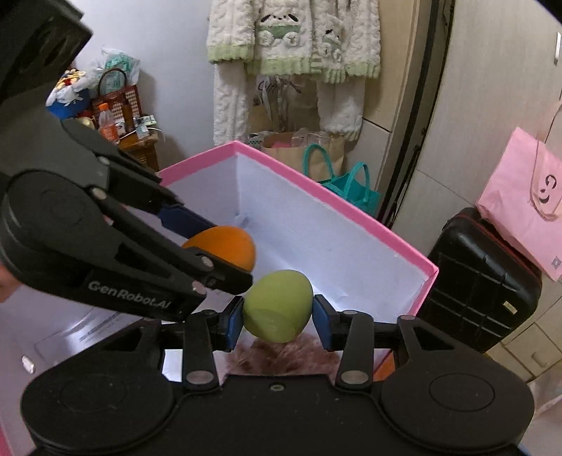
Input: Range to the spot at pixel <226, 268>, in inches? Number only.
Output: 5.3
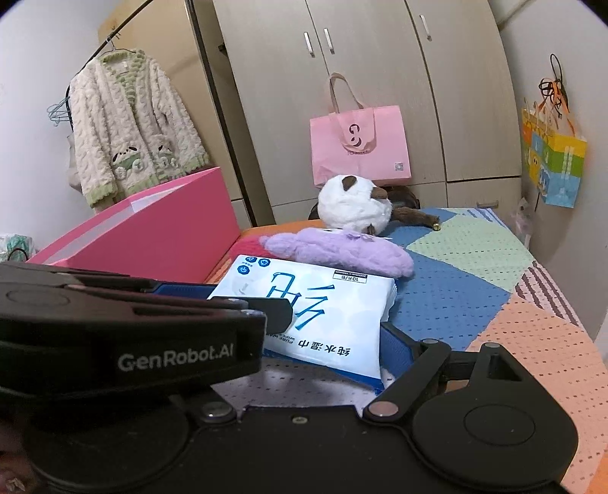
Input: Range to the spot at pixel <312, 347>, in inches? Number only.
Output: 5.4
